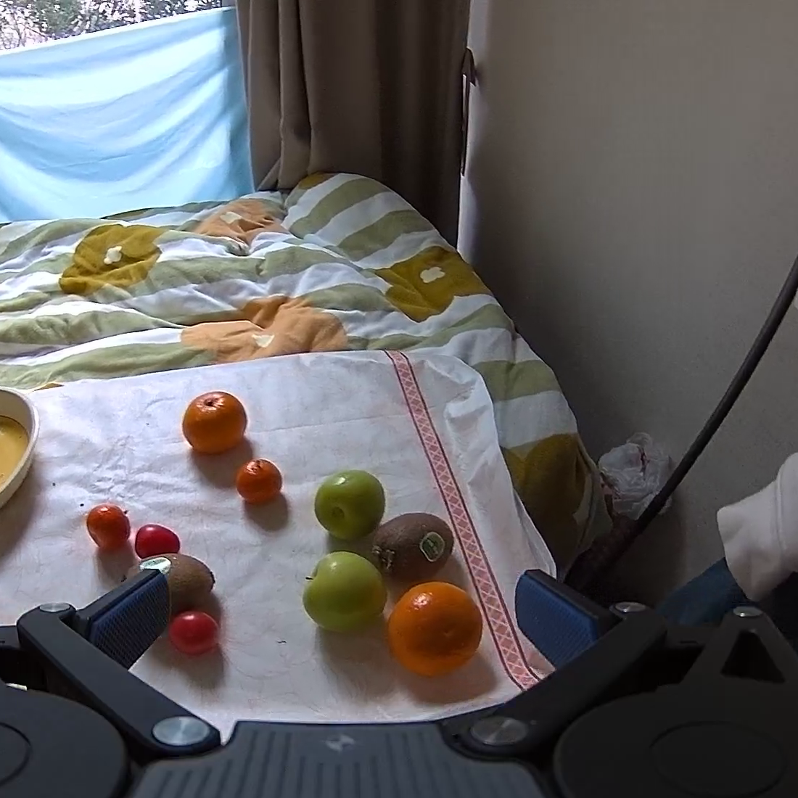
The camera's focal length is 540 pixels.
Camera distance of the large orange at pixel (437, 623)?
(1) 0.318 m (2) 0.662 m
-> 1
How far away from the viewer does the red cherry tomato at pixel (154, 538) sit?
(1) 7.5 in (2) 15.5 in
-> 2
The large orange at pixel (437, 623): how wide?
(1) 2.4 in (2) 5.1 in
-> 1
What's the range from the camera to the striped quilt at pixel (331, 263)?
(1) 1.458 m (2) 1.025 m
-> 2
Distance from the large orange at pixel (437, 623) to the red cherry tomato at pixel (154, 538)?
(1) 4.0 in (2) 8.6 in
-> 2
